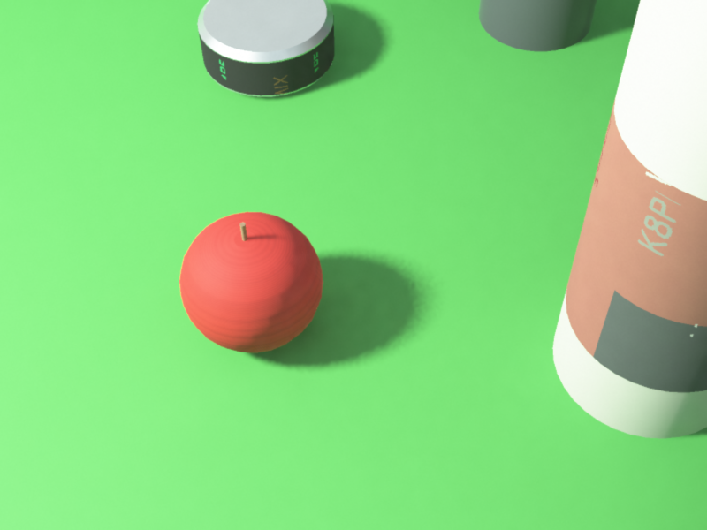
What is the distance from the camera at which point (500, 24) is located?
61.6 centimetres

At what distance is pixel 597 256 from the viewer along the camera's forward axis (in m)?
0.385

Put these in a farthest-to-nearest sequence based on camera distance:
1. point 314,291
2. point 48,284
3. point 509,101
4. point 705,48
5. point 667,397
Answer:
point 509,101 > point 48,284 > point 314,291 > point 667,397 > point 705,48

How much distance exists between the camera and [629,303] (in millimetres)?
380

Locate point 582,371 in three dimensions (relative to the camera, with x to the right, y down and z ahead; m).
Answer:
(0.105, 0.049, 0.433)

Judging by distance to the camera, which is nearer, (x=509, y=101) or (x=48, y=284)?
(x=48, y=284)

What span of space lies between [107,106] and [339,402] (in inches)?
10.24

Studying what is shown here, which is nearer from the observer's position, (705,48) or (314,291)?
(705,48)

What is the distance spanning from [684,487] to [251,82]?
33.7 cm

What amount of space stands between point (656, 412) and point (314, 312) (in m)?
0.162

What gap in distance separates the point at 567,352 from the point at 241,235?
0.526ft

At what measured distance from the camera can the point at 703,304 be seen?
14.18 inches

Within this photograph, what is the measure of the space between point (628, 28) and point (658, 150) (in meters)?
0.341

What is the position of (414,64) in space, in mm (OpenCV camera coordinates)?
(40, -130, 613)

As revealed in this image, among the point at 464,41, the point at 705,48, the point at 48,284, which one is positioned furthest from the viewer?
the point at 464,41

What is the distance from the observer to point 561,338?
44.9 centimetres

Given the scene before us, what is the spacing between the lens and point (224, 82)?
0.592m

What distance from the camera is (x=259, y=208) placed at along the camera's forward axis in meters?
0.535

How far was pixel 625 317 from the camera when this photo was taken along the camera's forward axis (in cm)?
38.7

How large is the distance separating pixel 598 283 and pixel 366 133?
0.726 ft

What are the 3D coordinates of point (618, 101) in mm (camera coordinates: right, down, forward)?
(96, -60, 346)

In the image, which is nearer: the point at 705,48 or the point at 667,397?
the point at 705,48

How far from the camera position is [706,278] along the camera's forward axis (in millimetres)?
349
